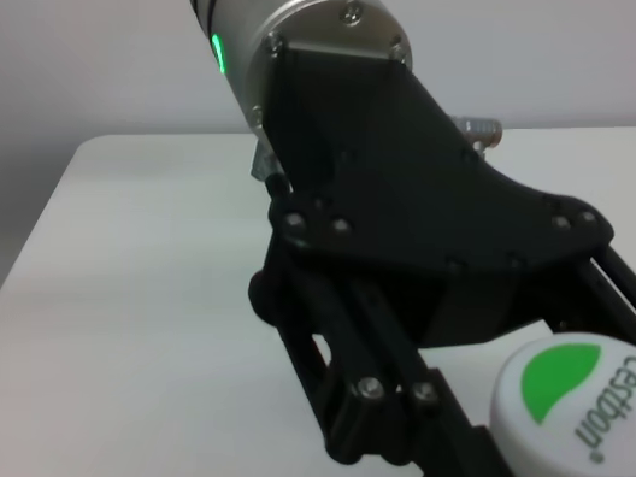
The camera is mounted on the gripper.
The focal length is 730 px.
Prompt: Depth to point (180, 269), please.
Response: Around 52.3 cm.

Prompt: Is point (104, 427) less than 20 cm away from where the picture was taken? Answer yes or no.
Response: No.

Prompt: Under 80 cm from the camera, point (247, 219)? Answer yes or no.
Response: Yes.

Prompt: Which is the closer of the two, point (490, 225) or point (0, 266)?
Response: Point (490, 225).

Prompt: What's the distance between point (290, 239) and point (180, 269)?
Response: Around 36.6 cm.

